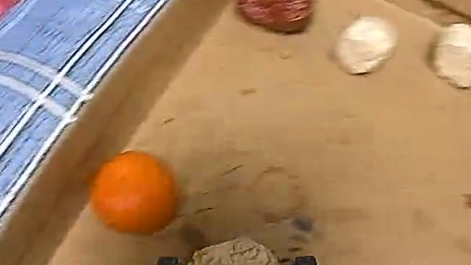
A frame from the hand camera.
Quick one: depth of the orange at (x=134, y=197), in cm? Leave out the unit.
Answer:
17.0
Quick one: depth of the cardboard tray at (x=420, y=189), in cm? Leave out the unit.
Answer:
21.7
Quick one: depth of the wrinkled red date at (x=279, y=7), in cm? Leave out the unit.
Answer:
24.9
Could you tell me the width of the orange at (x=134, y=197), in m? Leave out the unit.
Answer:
0.034
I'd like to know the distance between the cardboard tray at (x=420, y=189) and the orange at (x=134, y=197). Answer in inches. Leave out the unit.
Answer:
5.3
